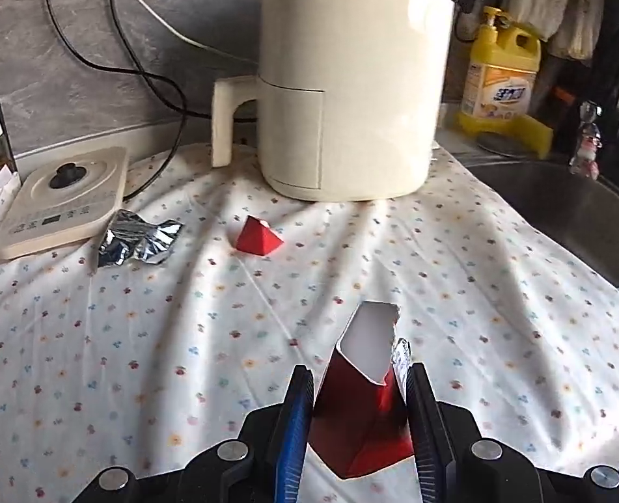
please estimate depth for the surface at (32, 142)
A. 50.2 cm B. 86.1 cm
A.

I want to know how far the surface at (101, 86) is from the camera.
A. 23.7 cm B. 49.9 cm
B.

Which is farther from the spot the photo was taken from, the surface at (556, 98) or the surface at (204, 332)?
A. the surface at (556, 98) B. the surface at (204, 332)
A.

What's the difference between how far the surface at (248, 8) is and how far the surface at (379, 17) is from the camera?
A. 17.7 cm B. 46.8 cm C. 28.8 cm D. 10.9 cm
A.

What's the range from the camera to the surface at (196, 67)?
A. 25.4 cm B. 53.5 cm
B.

